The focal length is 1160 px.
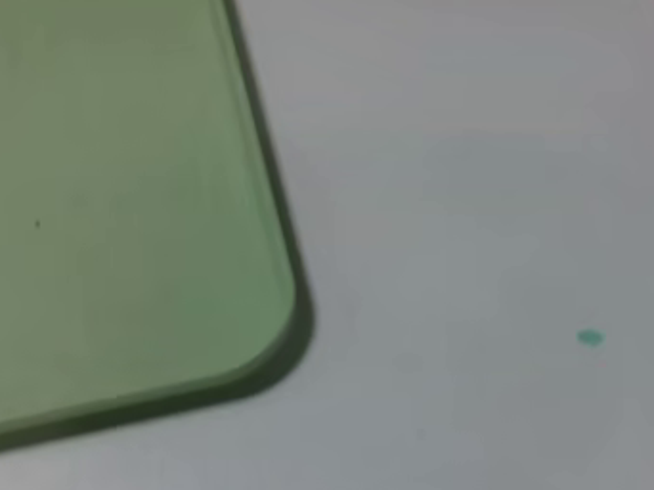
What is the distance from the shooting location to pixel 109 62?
47.9 cm

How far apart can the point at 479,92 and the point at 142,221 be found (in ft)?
0.469

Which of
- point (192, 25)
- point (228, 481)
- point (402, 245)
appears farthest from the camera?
point (192, 25)

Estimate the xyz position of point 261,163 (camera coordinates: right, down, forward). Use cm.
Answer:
(-2.5, -3.0, 44.2)

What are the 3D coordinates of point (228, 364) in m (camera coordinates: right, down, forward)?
(-0.033, 0.040, 0.396)

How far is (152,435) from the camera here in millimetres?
384

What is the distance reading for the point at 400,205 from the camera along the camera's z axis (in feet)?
1.431

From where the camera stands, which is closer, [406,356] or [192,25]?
[406,356]

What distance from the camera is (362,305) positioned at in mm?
411

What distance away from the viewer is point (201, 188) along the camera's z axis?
1.445 feet

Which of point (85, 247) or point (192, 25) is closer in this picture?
point (85, 247)

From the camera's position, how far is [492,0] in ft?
1.634

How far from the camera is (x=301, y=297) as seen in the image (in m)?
0.412

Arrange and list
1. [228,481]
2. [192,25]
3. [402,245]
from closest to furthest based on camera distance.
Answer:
[228,481], [402,245], [192,25]

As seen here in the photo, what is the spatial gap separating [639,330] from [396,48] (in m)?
0.160

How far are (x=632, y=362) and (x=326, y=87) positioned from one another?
16.7 cm

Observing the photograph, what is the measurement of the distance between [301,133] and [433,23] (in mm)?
80

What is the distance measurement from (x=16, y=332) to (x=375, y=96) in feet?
0.542

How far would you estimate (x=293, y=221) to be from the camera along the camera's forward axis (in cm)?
43.3

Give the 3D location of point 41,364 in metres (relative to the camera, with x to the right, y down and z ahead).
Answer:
(-0.095, 0.040, 0.398)

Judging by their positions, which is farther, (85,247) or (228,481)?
(85,247)

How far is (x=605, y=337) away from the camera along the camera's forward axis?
400 millimetres

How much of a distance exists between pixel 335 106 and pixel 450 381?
13.1cm
